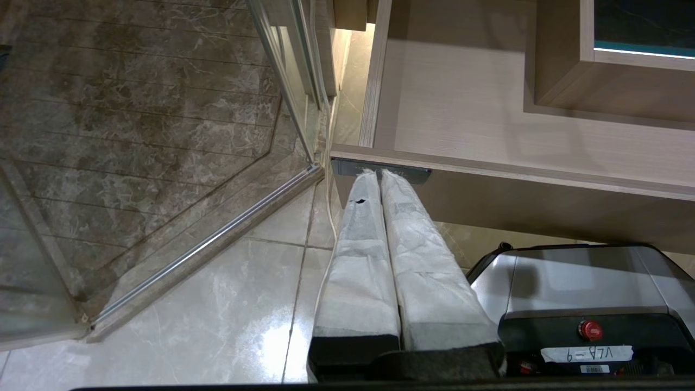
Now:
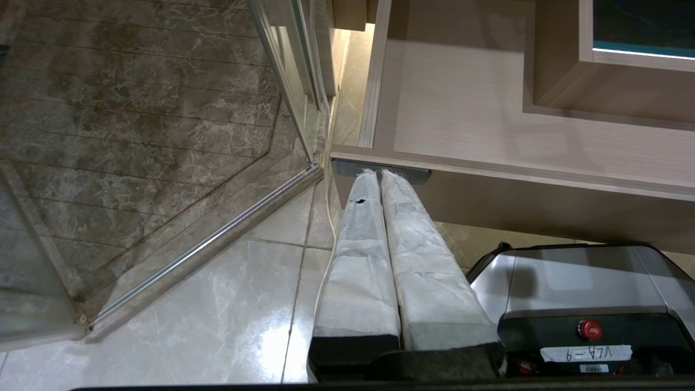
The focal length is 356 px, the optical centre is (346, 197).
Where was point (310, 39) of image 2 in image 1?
[311, 39]
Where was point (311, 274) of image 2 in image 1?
[312, 274]
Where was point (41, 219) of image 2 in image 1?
[43, 219]
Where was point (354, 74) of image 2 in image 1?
[354, 74]
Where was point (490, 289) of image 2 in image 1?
[491, 289]
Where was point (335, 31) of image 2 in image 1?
[336, 31]
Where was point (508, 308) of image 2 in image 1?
[509, 308]
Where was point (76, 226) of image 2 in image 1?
[77, 226]
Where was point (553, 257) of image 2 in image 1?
[554, 257]
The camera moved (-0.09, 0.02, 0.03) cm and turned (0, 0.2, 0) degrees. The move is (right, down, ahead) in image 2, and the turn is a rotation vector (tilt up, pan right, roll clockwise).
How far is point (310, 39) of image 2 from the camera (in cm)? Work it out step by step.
Match in image 1: (311, 39)
Lens distortion: small
With the camera's turn undone = (311, 39) rotated by (0, -0.2, 0) degrees = (310, 39)
Shift in x = 310 − 310 = 0 px, too small to triangulate
Depth by eye ≈ 55.4 cm
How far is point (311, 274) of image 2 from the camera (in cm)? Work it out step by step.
Match in image 1: (312, 274)
Lens distortion: small
With the camera's turn undone = (312, 274) rotated by (0, -0.2, 0) degrees = (311, 274)
Shift in x = 311 − 311 = 0 px, too small to triangulate
Depth by eye ≈ 70.8 cm
